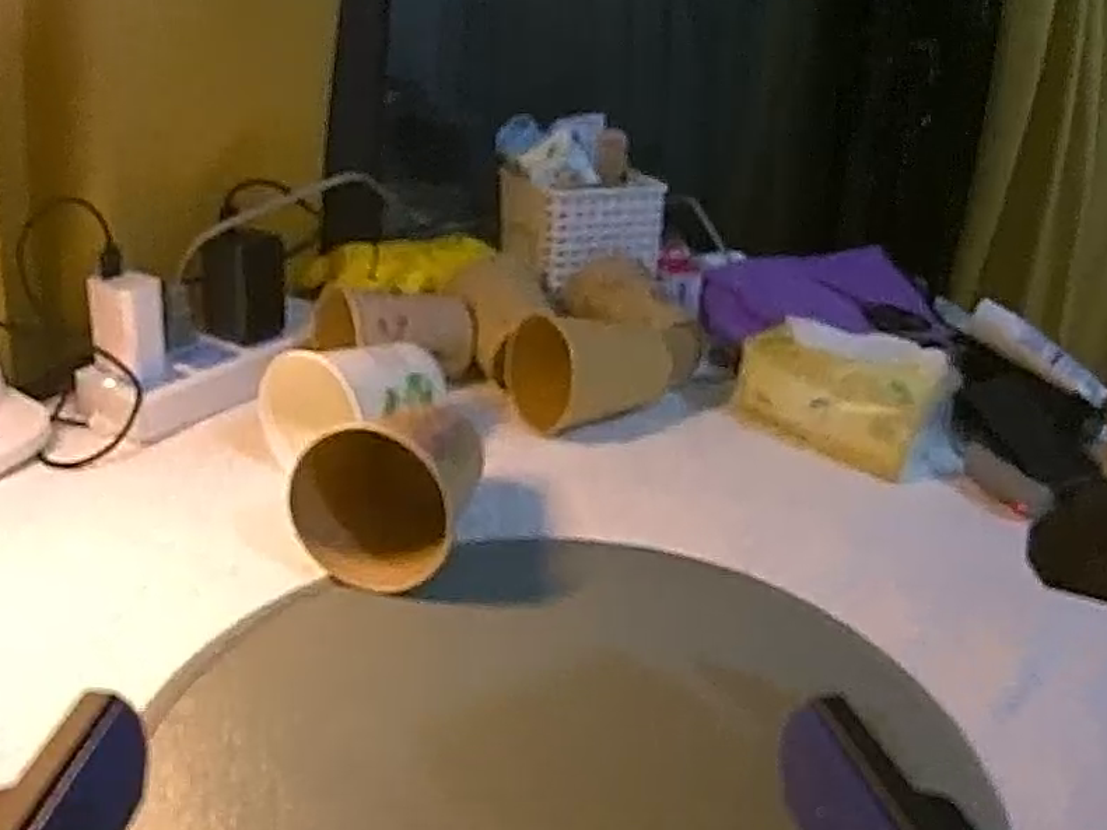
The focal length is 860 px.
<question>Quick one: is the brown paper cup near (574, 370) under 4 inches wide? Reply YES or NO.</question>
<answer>YES.</answer>
